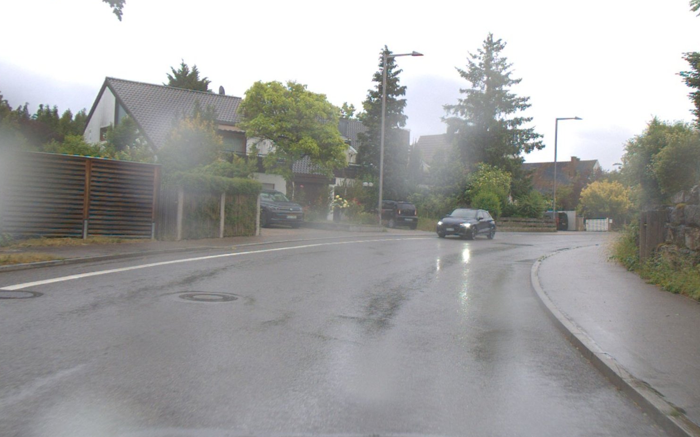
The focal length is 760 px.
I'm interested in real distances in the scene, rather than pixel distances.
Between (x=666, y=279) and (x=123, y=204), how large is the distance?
45.8 ft

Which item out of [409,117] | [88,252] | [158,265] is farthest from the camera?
[409,117]

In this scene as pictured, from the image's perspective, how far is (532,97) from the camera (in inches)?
2263

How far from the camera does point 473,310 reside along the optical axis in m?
10.9

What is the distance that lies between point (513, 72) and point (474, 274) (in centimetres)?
4246

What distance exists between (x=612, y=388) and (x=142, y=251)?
13.5 meters

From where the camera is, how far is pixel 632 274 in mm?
15964

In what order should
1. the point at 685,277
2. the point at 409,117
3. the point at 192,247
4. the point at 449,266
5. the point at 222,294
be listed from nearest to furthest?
the point at 222,294 < the point at 685,277 < the point at 449,266 < the point at 192,247 < the point at 409,117

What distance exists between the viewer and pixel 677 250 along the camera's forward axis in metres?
14.4

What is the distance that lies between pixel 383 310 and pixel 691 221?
22.4 ft

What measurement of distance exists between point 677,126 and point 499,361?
47.2 ft

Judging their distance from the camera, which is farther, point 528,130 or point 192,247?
point 528,130

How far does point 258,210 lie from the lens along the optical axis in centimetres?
2752

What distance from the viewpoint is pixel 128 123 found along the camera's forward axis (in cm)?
3530

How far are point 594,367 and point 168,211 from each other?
56.3ft

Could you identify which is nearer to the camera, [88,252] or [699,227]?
[699,227]

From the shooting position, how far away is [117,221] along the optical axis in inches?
817

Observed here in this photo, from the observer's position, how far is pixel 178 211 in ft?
75.0

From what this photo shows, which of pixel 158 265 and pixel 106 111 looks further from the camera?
pixel 106 111

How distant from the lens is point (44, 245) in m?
17.9

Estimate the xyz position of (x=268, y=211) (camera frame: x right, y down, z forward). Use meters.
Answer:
(-3.60, -0.30, 33.68)

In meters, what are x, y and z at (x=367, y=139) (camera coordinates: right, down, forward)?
(1.12, -4.94, 49.89)

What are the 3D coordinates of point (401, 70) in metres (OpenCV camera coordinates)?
(3.45, -9.43, 50.37)
